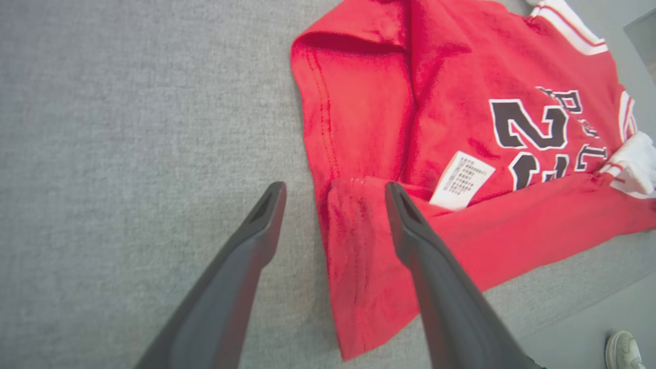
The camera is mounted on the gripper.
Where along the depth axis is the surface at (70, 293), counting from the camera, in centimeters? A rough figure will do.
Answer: 10 centimeters
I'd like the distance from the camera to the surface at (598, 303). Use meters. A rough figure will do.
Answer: 0.22 meters
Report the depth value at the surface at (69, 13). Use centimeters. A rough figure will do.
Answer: 12 centimeters
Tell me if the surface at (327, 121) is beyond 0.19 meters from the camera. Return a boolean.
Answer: false
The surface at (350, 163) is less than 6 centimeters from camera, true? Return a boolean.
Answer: false
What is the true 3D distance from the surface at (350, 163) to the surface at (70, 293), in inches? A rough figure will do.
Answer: 6 inches
